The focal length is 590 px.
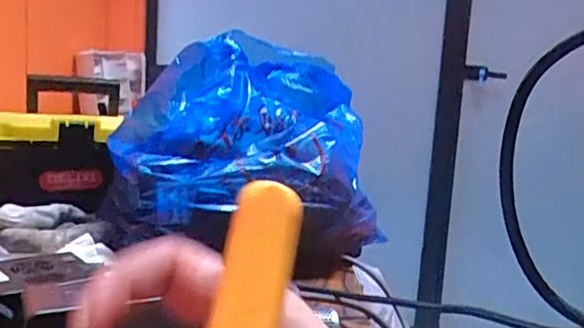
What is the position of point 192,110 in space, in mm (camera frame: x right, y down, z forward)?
(-104, -56, 618)

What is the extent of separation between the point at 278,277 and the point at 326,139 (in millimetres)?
451

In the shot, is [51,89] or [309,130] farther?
[51,89]

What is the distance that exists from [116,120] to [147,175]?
0.757 ft

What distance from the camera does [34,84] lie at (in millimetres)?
756

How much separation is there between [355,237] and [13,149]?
0.43 metres

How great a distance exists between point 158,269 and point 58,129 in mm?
602

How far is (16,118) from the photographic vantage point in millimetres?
731

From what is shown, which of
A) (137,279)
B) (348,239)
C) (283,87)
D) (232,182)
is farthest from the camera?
(283,87)

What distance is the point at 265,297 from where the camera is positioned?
0.16 m

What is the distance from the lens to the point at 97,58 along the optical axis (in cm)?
137.2

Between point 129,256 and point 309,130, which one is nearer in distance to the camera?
point 129,256

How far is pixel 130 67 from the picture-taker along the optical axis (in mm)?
1358

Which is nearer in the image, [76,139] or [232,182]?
[232,182]

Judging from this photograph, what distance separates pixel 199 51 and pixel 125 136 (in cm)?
12.8

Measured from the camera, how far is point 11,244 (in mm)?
549

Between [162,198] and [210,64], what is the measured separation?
17.9 cm

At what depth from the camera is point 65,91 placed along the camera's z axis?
76.4 centimetres

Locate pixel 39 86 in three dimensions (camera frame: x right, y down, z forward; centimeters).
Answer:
(-32.9, -10.1, 76.9)

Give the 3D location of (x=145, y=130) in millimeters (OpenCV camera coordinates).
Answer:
(-159, -36, 643)

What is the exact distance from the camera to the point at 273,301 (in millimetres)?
161

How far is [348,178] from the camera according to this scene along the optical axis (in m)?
0.62

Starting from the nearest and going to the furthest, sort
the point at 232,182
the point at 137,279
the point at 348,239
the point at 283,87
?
the point at 137,279
the point at 232,182
the point at 348,239
the point at 283,87
